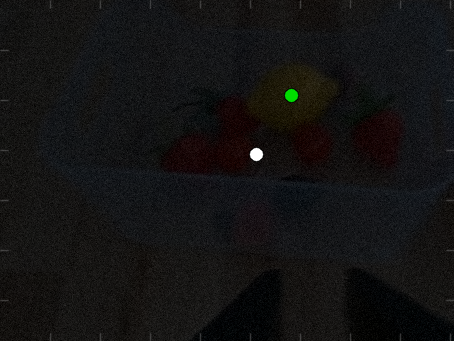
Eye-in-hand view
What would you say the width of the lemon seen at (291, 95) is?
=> 4.5 centimeters.
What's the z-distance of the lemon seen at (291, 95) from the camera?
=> 27.6 centimeters.
